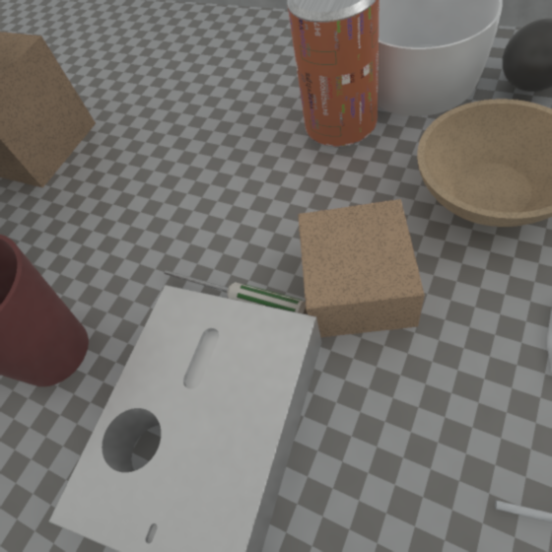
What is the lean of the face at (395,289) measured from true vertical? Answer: 90°
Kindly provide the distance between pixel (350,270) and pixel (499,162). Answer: 17.5 cm
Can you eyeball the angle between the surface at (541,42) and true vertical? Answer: 52°
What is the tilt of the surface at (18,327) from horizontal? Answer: 83°
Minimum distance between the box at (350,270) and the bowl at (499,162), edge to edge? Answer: 2.5 cm
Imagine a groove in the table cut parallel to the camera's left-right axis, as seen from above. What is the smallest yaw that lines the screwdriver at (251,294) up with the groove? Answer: 22°
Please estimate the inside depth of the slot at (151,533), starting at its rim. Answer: 0.3 cm
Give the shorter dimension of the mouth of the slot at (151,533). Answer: 0.4 cm
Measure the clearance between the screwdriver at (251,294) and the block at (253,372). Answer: 0.9 cm
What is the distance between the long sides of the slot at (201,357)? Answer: 1.2 cm
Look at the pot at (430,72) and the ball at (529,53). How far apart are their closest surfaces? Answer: 1.1 cm
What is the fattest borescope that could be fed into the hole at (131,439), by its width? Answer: 3.6 cm
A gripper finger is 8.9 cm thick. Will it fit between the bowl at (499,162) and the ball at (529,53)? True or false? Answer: False
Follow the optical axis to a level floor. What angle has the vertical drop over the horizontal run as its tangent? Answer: 57°
